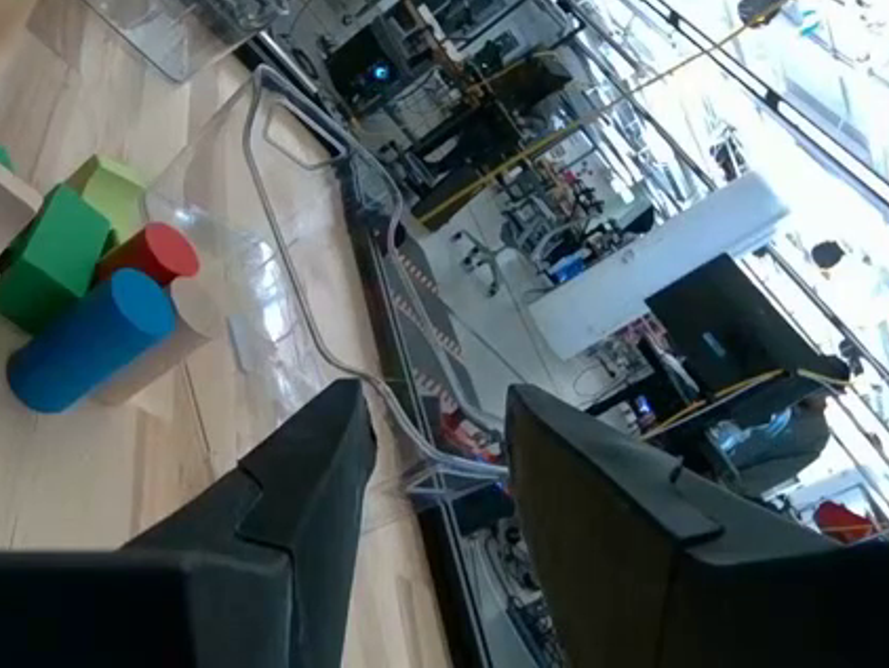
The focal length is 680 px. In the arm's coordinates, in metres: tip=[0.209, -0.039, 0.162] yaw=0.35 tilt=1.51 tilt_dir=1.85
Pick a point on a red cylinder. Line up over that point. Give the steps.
Red cylinder: pixel (156, 249)
Going straight down, the gripper lands: left of the picture
Offset right in the picture ~ -0.027 m (measured parallel to the ground, though from here the point appears right of the landing spot)
Offset up in the picture ~ 0.173 m
Picture right, in the arm's axes = (cos(yaw), sin(yaw)) = (cos(0.35), sin(0.35)) = (0.939, 0.343)
Picture up, in the arm's axes = (-sin(yaw), cos(yaw)) = (-0.343, 0.939)
Move = offset right * picture right + offset up * picture up = -0.027 * (0.939, 0.343) + 0.173 * (-0.343, 0.939) = (-0.085, 0.153) m
Goal = tip + move = (0.209, -0.039) + (-0.085, 0.153) = (0.124, 0.114) m
Distance to move = sqrt((-0.085)**2 + 0.153**2) = 0.175 m
Lined up before moving (within 0.02 m)? 0.175 >= 0.02, so no
